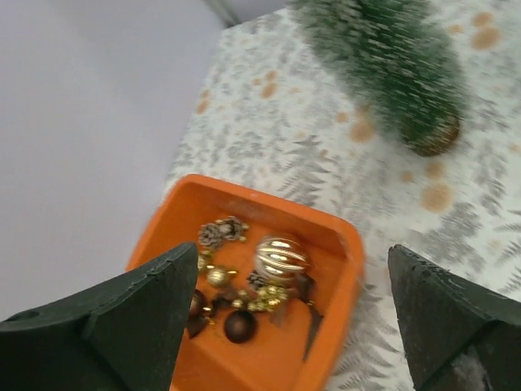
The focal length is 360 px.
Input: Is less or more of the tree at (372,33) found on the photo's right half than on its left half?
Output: More
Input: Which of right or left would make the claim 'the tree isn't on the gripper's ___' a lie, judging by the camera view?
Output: Right
